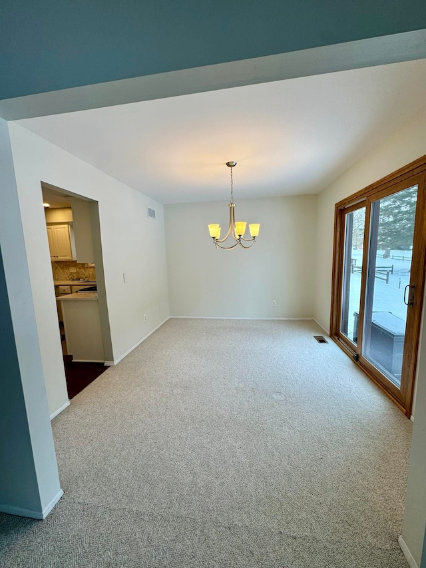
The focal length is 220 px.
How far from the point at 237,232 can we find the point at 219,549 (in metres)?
2.64

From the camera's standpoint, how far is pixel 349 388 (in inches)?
93.9

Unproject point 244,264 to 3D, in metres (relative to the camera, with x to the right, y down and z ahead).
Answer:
(0.67, -0.41, 4.73)

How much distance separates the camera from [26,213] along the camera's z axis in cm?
191

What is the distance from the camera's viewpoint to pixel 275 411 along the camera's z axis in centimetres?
209

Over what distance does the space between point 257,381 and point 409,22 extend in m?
2.69

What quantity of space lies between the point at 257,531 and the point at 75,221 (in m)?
3.44

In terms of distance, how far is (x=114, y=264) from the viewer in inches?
120

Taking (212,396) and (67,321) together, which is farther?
(67,321)

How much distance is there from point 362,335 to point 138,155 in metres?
3.30

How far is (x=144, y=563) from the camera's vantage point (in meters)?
1.07

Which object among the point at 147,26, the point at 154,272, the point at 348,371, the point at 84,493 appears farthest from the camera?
the point at 154,272

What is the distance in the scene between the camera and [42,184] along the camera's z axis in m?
2.14

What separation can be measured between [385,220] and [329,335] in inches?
81.9

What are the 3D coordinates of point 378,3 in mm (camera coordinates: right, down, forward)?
(505, -856, 683)

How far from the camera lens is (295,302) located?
470 cm

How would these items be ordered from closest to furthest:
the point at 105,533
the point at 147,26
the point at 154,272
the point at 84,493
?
the point at 147,26 < the point at 105,533 < the point at 84,493 < the point at 154,272

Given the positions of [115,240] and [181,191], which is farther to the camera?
[181,191]

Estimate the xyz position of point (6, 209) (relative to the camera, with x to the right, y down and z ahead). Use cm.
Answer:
(-101, -36, 109)

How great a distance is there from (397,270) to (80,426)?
10.7ft

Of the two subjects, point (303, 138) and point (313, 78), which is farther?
point (303, 138)

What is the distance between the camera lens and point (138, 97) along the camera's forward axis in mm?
959

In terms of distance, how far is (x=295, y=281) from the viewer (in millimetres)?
4645
